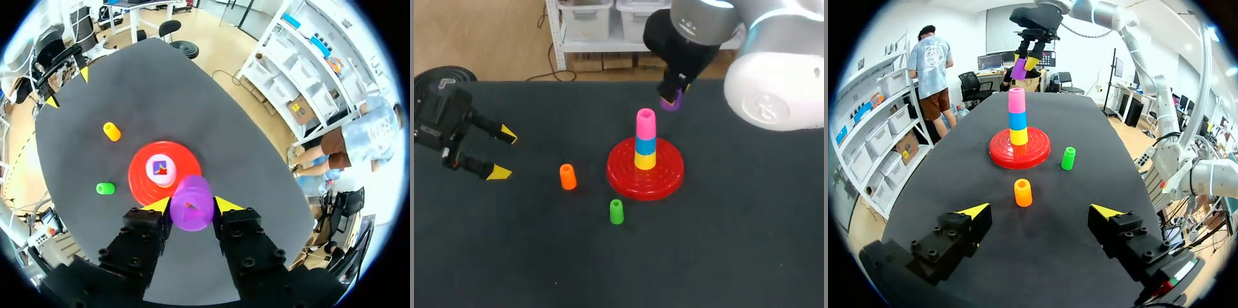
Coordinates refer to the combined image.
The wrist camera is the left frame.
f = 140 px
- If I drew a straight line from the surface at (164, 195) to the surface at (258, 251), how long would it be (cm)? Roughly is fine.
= 25
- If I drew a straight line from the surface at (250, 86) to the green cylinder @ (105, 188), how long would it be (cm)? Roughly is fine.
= 166
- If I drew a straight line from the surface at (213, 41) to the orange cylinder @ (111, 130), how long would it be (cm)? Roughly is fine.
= 221
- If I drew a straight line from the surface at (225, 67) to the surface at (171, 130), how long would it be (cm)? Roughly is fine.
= 157
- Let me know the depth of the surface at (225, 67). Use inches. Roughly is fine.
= 58
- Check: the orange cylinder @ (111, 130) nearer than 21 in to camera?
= Yes
